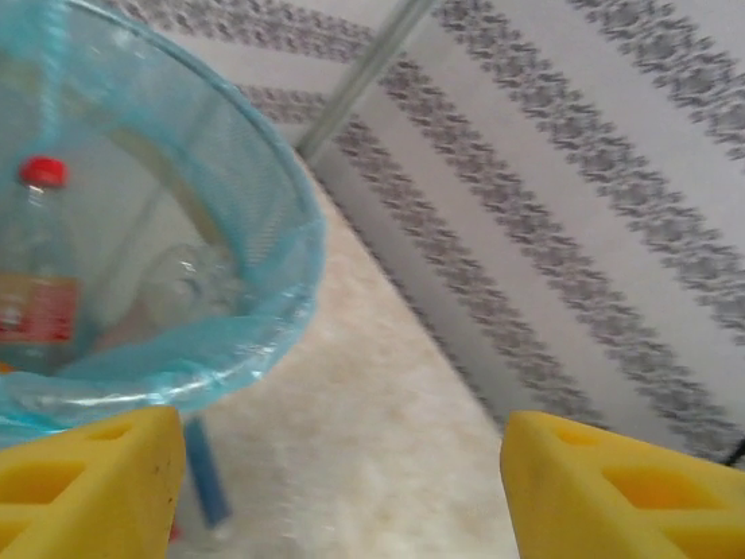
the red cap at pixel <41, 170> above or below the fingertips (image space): Above.
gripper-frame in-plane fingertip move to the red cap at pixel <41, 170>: 21.2 cm to the left and 4.6 cm down.
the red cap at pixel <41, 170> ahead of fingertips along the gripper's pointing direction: 28.4 cm.
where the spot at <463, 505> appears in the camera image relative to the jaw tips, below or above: Below.
